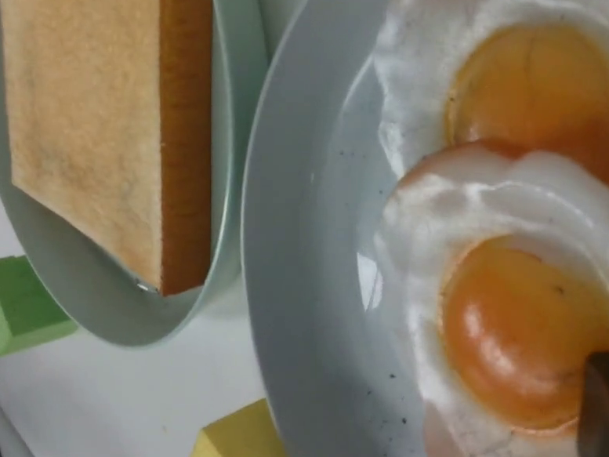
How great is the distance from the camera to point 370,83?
0.170 m

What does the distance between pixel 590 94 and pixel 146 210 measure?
0.147 metres

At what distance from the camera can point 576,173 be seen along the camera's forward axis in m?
0.126

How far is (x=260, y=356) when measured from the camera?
20.0cm

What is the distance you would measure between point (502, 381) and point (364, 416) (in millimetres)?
75

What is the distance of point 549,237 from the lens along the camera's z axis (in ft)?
0.422

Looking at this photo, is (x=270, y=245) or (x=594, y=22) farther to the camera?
(x=270, y=245)

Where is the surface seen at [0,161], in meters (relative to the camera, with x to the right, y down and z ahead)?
(-0.133, -0.029, 0.329)

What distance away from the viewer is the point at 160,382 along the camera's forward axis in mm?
308

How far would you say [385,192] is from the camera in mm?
178

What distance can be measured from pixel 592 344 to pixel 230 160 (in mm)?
112

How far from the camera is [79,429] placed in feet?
1.282

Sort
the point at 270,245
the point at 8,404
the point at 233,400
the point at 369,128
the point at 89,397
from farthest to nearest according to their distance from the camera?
the point at 8,404 > the point at 89,397 > the point at 233,400 > the point at 270,245 > the point at 369,128

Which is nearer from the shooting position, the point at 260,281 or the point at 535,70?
the point at 535,70

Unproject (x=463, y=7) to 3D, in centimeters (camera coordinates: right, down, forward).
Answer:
(3.3, -4.6, 14.7)

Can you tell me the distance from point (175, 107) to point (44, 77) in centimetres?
8.2

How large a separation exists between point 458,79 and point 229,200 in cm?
8.0

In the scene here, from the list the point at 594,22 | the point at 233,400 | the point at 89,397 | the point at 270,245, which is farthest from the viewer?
the point at 89,397

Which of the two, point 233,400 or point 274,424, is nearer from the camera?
point 274,424

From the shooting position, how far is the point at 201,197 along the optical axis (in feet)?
0.749

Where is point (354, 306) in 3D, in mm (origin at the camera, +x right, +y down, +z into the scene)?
(14, 21, 195)

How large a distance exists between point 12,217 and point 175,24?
0.161 metres

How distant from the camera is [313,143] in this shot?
184 mm
